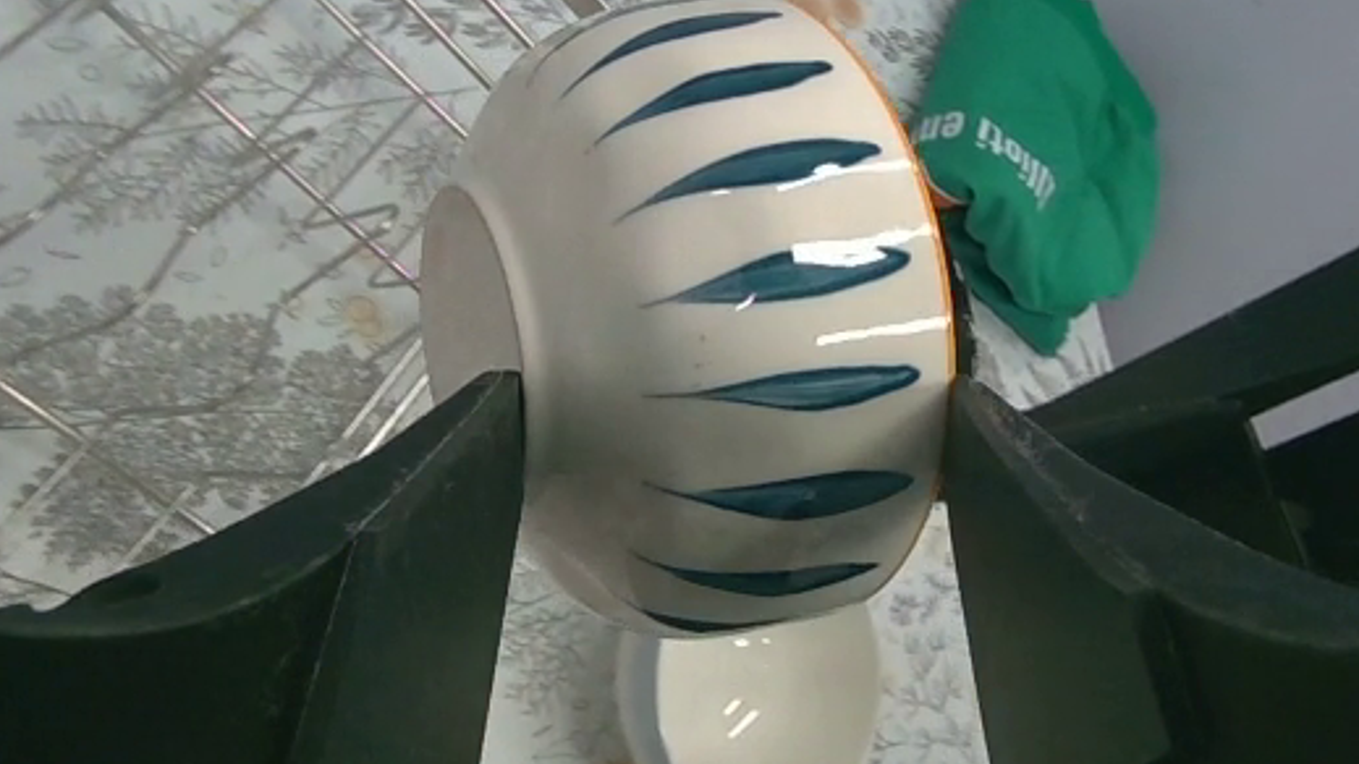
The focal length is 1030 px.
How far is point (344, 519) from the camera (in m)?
0.092
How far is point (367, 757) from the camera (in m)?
0.087
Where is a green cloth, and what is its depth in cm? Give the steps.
Position in the image: (1038, 124)
Opposite edges: (954, 18), (1117, 292)
Size in the image = sqrt((1117 - 954)^2 + (292 - 18)^2) = 319 px
Actual size ≈ 20.5 cm
Depth = focal length * actual size / size in the image = 1030 * 20.5 / 319 = 66.2 cm
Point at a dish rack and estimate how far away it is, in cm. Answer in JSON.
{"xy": [299, 176], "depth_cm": 38.0}
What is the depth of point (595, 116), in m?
0.144
